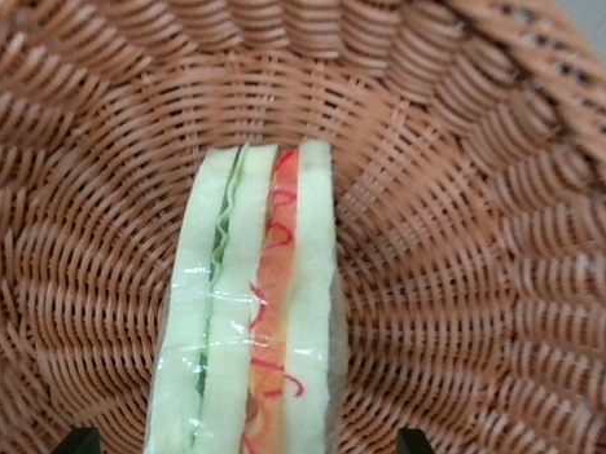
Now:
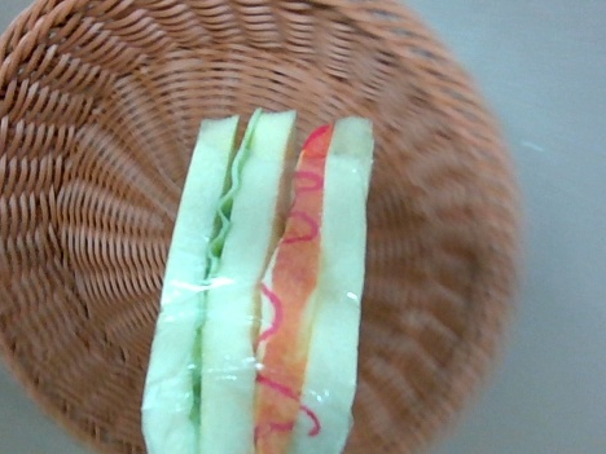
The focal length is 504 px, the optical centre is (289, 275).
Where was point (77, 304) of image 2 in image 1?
[36, 386]
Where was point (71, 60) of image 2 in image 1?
[47, 57]
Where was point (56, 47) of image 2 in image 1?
[24, 36]
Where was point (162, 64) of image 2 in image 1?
[174, 72]
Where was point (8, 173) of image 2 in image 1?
out of view
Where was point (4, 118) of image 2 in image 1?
out of view
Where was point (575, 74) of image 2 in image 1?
out of view
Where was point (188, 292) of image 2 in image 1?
moved
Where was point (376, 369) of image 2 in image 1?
out of view
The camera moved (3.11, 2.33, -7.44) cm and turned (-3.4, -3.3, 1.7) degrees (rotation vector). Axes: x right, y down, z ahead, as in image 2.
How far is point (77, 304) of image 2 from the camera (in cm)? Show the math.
In image 1: (36, 386)
Lens distortion: small
With the camera's turn undone = (36, 386) rotated by (3.4, 3.3, -1.7) degrees = (77, 359)
Shift in y = 359 − 304 = 55 px
Pixels from centre = 359 − 275 = 84 px
Depth = (focal length × move down − pixels from centre × move ahead) ÷ shift = (504 × 2.33 − 84 × (-7.44)) ÷ 55 = (1174.32 − (-624.96)) ÷ 55 = 1799.28 ÷ 55 = 32.7 cm
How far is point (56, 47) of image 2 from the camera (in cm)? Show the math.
In image 1: (24, 36)
Lens distortion: small
With the camera's turn undone = (24, 36) rotated by (3.4, 3.3, -1.7) degrees = (46, 14)
Shift in y = 14 − 47 = -33 px
Pixels from centre = 14 − 275 = -261 px
Depth = (focal length × move down − pixels from centre × move ahead) ÷ shift = (504 × 2.33 − (-261) × (-7.44)) ÷ (-33) = (1174.32 − 1941.84) ÷ (-33) = -767.52 ÷ (-33) = 23.3 cm
